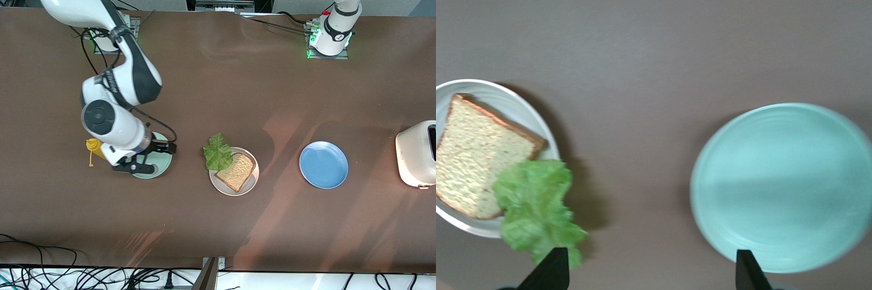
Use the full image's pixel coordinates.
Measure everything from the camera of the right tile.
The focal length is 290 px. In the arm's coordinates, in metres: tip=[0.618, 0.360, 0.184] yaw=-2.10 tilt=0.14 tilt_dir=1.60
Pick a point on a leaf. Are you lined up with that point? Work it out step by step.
Leaf: pixel (536, 210)
Going straight down, the gripper lands at: (682, 171)
Offset right in the image ≈ -0.171 m
Offset up in the image ≈ -0.041 m
Image right, in the arm's axes = (cos(yaw), sin(yaw)) = (cos(-2.10), sin(-2.10)) = (-0.505, -0.863)
Image up, in the arm's axes = (-sin(yaw), cos(yaw)) = (0.863, -0.505)
Move = offset right × image right + offset up × image up = -0.171 × (-0.505, -0.863) + (-0.041) × (0.863, -0.505) = (0.051, 0.168) m
Target = tip + move = (0.618, 0.360) + (0.051, 0.168) = (0.669, 0.528) m
Length of the move = √(0.051² + 0.168²) = 0.176 m
Lined up (within 0.02 m)? 0.176 ≥ 0.02, so no
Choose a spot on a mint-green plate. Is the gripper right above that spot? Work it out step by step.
Mint-green plate: pixel (787, 187)
Going straight down, the gripper lands at: (682, 171)
Offset right in the image ≈ 0.123 m
Offset up in the image ≈ -0.016 m
Image right, in the arm's axes = (cos(yaw), sin(yaw)) = (cos(-2.10), sin(-2.10)) = (-0.505, -0.863)
Image up, in the arm's axes = (-sin(yaw), cos(yaw)) = (0.863, -0.505)
Move = offset right × image right + offset up × image up = 0.123 × (-0.505, -0.863) + (-0.016) × (0.863, -0.505) = (-0.076, -0.098) m
Target = tip + move = (0.618, 0.360) + (-0.076, -0.098) = (0.542, 0.262) m
Length of the move = √((-0.076)² + (-0.098)²) = 0.124 m
Lined up (within 0.02 m)? 0.124 ≥ 0.02, so no
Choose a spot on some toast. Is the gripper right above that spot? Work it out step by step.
Toast: pixel (477, 166)
Going straight down, the gripper lands at: (682, 171)
Offset right in the image ≈ -0.254 m
Offset up in the image ≈ 0.007 m
Image right, in the arm's axes = (cos(yaw), sin(yaw)) = (cos(-2.10), sin(-2.10)) = (-0.505, -0.863)
Image up, in the arm's axes = (-sin(yaw), cos(yaw)) = (0.863, -0.505)
Move = offset right × image right + offset up × image up = -0.254 × (-0.505, -0.863) + 0.007 × (0.863, -0.505) = (0.134, 0.216) m
Target = tip + move = (0.618, 0.360) + (0.134, 0.216) = (0.752, 0.576) m
Length of the move = √(0.134² + 0.216²) = 0.254 m
Lined up (within 0.02 m)? 0.254 ≥ 0.02, so no
